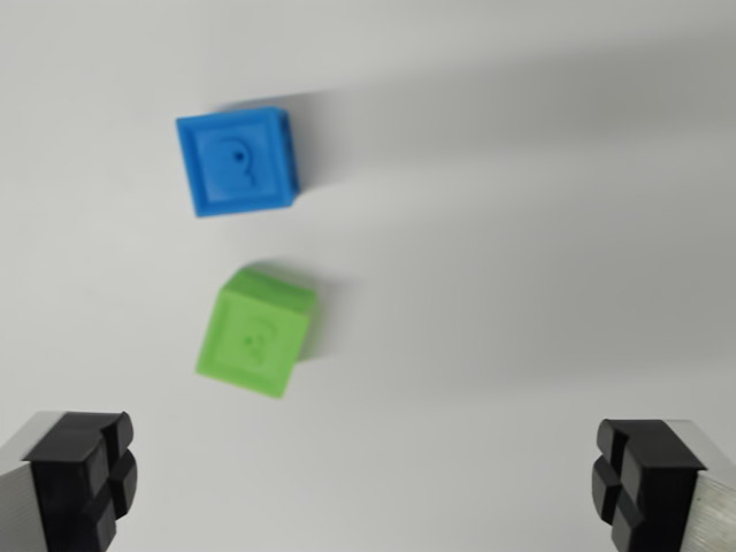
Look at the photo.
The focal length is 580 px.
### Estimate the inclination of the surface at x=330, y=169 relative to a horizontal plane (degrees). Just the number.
0

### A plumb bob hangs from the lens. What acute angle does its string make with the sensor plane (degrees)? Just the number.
76

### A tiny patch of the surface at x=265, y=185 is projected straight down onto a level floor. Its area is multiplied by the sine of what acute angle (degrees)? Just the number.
86

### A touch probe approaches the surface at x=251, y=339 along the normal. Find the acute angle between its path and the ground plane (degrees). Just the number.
89

